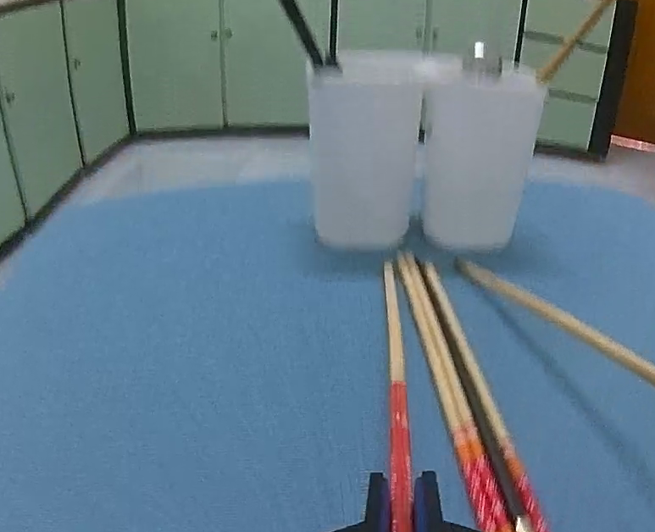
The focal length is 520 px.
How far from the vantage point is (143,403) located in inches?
9.40

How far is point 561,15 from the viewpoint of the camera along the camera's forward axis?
1732mm

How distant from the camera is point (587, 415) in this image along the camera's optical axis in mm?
222

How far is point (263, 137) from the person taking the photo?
2.212 meters

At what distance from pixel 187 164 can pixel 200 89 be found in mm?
409

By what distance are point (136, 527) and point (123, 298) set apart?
16.7 centimetres

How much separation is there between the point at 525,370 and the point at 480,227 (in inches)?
4.95

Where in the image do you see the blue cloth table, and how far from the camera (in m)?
[103, 412], 0.233 m

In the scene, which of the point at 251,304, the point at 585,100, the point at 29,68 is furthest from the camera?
the point at 585,100

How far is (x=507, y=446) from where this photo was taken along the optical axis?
0.204 m

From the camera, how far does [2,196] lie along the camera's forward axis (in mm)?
1402

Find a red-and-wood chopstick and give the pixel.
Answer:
(396, 371)

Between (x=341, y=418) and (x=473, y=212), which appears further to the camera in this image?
(x=473, y=212)

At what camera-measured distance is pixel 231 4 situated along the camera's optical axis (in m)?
1.927

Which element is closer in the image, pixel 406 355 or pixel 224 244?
pixel 406 355

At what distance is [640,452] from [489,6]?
6.510 feet

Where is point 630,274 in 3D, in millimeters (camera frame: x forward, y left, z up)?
(334, -219, 0)

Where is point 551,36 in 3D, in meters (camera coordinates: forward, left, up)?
(1.789, -0.836, 0.947)

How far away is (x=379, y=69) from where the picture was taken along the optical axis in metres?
0.341
